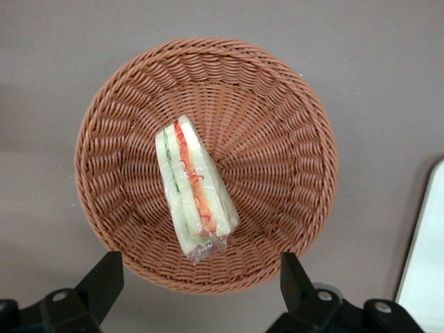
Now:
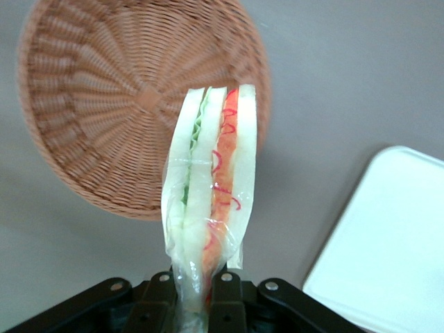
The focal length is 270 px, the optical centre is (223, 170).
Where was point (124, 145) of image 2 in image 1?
hidden
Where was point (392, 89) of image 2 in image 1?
[434, 103]
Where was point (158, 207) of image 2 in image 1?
[242, 275]
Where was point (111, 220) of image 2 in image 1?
[185, 297]
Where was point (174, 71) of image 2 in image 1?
[225, 138]
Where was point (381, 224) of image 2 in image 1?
out of view
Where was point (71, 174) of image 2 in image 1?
[145, 266]
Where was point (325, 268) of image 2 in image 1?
[410, 287]
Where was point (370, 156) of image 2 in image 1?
[427, 169]
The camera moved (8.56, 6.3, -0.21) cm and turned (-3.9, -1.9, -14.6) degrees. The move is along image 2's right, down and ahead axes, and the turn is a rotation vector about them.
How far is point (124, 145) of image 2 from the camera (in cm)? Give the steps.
Match in image 1: hidden, so can't triangulate
Estimated depth: about 36.0 cm
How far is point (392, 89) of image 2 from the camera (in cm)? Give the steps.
Match in image 1: (434, 103)
Lens distortion: small
Corrected for the turn = (434, 103) rotated by (3.9, 1.9, 14.6) degrees = (465, 140)
Parallax in x = 465 - 392 = 73 px
Pixels from centre = 465 - 223 = 242 px
Depth = (focal length * move right - pixels from centre * move ahead) / parallax = (270 * 8.56 - 242 * (-0.21)) / 73 = (2311.2 - (-50.82)) / 73 = 2362.02 / 73 = 32.4 cm
